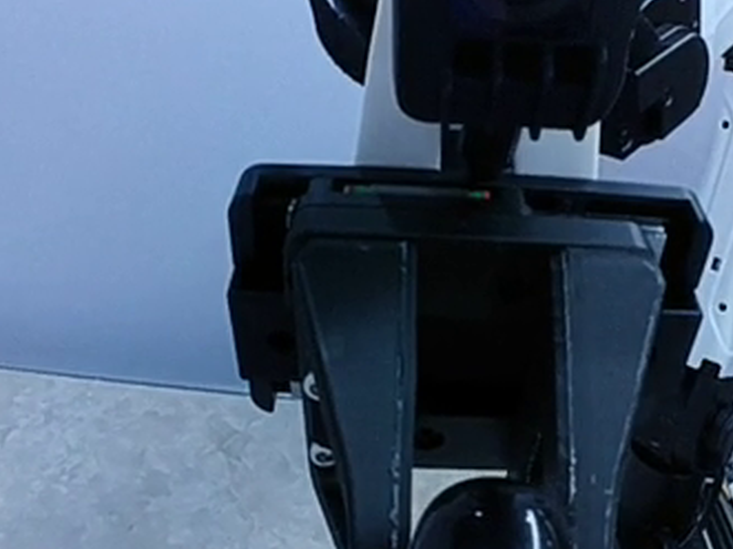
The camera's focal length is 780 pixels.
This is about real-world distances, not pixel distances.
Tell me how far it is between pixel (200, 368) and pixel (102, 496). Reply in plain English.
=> Approximately 23.4 cm.
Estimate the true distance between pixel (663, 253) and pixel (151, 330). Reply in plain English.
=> It's about 66.5 cm.
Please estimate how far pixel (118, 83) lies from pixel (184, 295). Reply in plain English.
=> Looks like 21.1 cm.
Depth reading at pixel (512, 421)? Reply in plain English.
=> Depth: 16.2 cm.
